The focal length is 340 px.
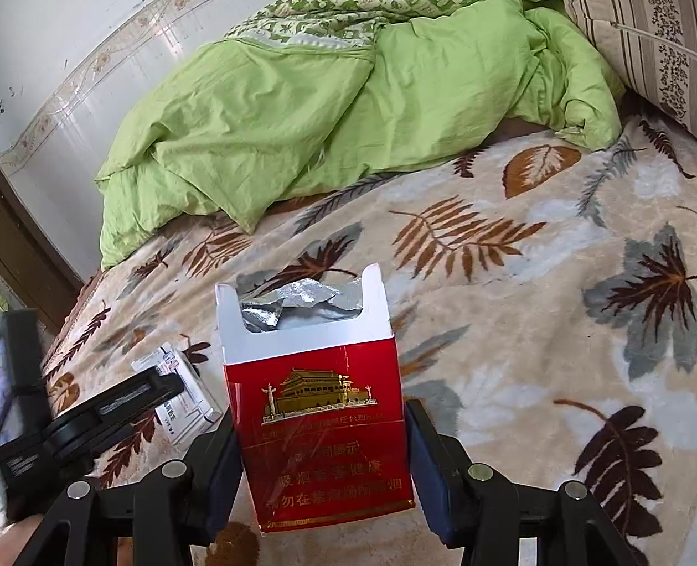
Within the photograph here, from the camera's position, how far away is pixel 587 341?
0.190 metres

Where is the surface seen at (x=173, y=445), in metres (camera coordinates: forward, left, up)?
(0.240, 0.150, -0.138)

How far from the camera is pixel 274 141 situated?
0.455m

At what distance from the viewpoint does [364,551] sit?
14.2cm

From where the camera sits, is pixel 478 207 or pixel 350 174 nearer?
pixel 478 207

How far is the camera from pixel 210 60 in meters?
0.488

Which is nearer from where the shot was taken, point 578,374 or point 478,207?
point 578,374

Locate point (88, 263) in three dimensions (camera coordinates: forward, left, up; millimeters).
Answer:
(949, 915, 94)

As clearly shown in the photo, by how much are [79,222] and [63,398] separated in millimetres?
811

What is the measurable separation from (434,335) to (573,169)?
0.310m

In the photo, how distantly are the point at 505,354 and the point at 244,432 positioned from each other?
0.181m

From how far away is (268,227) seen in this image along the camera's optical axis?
1.593 feet

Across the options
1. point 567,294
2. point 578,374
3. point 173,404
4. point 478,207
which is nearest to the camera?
point 578,374

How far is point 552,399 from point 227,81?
58.3 centimetres

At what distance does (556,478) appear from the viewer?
135 millimetres

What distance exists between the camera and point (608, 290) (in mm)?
209

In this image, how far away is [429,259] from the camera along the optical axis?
1.029 feet

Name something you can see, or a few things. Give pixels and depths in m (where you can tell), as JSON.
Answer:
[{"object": "blanket", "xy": [553, 347], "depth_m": 0.199}, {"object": "crumpled green duvet", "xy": [331, 114], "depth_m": 0.464}, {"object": "medicine box", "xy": [180, 391]}, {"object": "red cigarette pack", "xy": [317, 408], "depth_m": 0.100}, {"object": "striped pillow", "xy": [674, 42]}]
